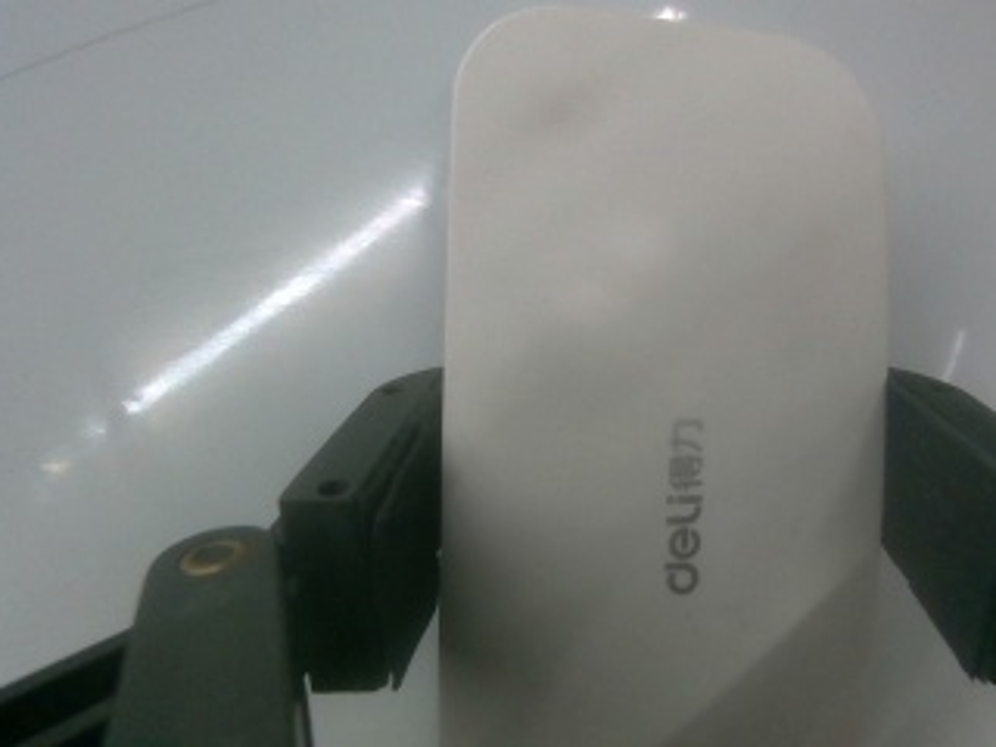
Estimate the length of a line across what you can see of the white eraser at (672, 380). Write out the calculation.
Physical span ≈ 6.0 cm
Endpoints: (445, 377), (878, 383)
Apparent span = √((878 - 445)² + (383 - 377)²) = 433 px
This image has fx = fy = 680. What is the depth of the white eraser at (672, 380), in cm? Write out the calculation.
Depth = focal length · physical span / apparent span = 680 · 6.0 / 433 = 9.4 cm
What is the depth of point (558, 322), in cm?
8.9
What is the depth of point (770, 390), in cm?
9.3
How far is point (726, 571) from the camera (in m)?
0.09
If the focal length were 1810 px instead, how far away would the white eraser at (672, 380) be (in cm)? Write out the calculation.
Depth = focal length · physical span / apparent span = 1810 · 6.0 / 433 = 25.1 cm
